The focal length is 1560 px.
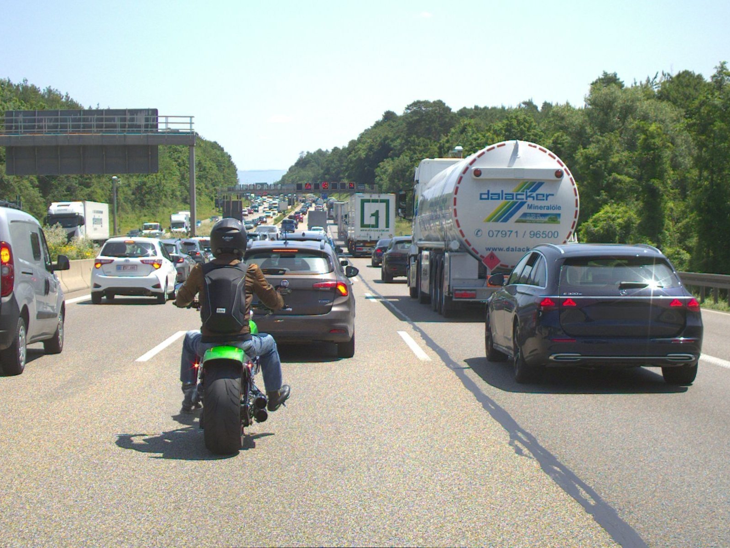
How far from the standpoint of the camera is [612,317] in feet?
49.4

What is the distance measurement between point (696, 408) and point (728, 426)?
1513 millimetres

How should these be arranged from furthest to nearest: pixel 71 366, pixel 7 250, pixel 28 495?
pixel 71 366 → pixel 7 250 → pixel 28 495

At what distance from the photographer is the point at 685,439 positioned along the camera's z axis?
39.7 feet

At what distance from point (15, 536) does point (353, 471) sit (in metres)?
2.91

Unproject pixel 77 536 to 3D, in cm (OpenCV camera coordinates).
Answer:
(-150, 136, 816)

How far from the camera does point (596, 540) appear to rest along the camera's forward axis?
26.3 feet

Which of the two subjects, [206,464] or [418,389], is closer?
[206,464]

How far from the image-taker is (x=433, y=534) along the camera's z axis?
8164 mm

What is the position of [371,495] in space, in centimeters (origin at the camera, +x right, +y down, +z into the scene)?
(4, 132, 942)

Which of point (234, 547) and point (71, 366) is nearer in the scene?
point (234, 547)

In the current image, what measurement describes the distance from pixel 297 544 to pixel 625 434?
524cm

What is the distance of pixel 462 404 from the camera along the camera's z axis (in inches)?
570

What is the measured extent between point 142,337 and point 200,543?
1577 cm

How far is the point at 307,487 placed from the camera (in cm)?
972

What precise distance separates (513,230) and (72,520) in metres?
20.9

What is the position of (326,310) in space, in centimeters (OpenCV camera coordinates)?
(-46, 44, 1890)

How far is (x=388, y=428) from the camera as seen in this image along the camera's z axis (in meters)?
12.7

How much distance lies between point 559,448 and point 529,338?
16.4 ft

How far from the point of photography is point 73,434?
1214 centimetres

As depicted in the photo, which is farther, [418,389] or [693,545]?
[418,389]

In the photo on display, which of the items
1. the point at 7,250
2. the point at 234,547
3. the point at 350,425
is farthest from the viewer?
the point at 7,250

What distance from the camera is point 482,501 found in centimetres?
922
